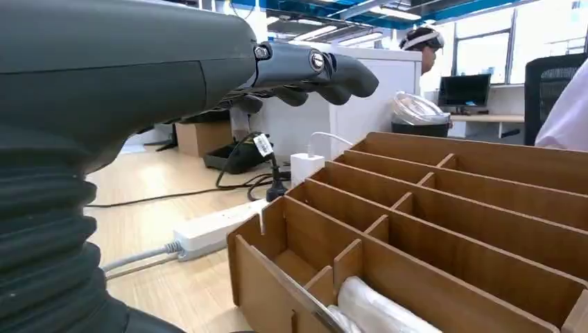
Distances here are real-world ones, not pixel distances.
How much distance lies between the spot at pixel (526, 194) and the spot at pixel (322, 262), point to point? Somewhere around 5.6 in.
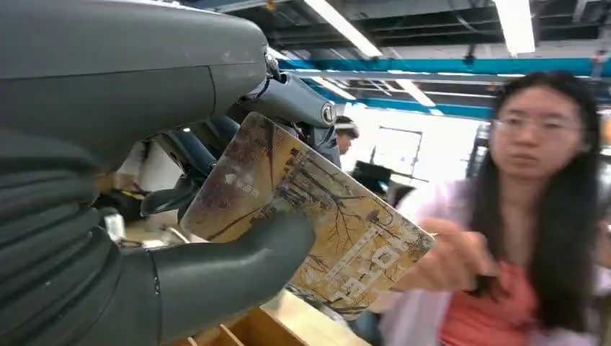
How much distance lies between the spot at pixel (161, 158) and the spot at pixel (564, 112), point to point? Somewhere around 38.0 in.
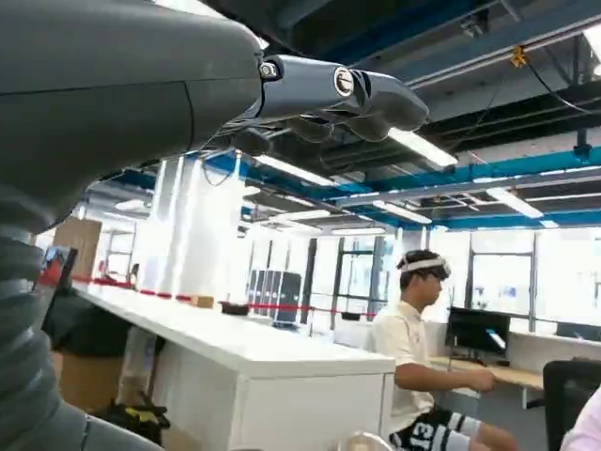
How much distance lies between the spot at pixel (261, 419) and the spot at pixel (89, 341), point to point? Somewhere around 25.1 in.
